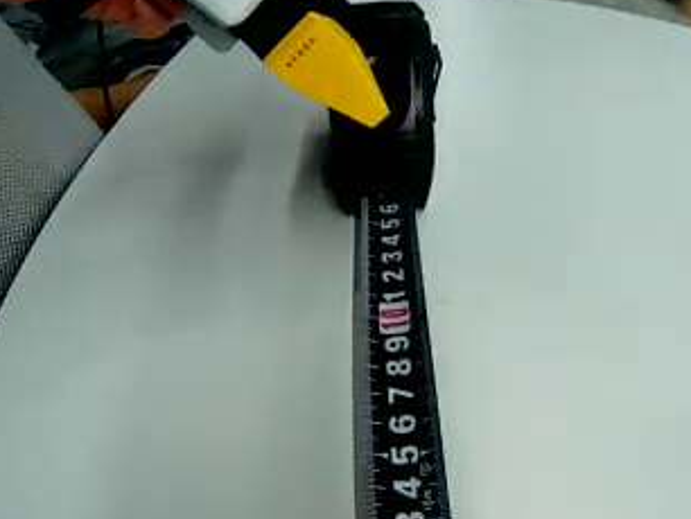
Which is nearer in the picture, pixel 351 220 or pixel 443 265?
pixel 443 265

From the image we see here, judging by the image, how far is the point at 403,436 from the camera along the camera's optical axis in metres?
0.129

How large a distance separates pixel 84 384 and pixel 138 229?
95 mm

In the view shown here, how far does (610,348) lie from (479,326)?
0.051 meters

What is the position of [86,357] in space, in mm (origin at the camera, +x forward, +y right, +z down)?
(188, -116, 37)

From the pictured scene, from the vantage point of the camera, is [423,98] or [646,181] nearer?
[423,98]

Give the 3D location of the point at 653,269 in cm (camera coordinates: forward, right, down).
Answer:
(18.2, 13.5, -0.2)

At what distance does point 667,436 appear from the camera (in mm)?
130

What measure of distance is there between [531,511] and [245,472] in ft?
0.305

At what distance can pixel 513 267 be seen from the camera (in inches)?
7.50

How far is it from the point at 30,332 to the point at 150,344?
0.083 meters

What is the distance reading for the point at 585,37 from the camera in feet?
1.292

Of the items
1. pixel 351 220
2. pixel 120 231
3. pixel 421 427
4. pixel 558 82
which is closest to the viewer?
pixel 421 427

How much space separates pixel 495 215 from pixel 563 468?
0.394 feet

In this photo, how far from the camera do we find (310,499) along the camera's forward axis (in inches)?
5.28

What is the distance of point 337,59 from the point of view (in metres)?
0.166

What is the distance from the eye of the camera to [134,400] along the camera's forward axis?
16.9cm

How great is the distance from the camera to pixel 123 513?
13.7cm

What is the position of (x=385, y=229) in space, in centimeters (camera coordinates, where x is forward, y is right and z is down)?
(18.9, 1.5, -1.2)

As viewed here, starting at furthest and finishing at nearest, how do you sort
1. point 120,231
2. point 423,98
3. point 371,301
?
point 120,231 > point 423,98 > point 371,301

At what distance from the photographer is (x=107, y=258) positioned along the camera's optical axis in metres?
0.233

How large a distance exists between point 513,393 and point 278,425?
0.266 ft

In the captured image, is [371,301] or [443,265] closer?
[371,301]
